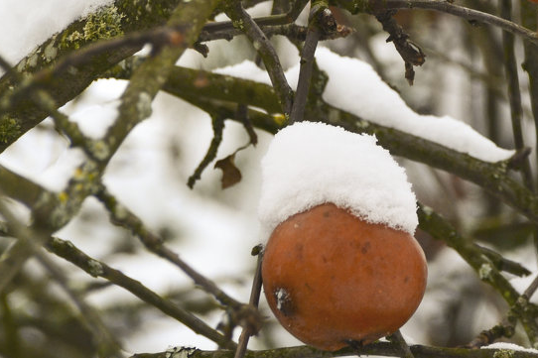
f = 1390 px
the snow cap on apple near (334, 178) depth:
63 centimetres
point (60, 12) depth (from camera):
71 centimetres
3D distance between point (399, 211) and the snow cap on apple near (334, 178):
4 centimetres
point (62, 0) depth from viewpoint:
71 centimetres
